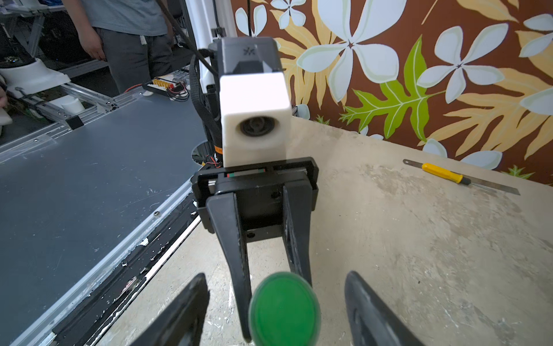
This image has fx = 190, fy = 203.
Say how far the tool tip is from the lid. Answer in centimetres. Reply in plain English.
My estimate: 1.1cm.
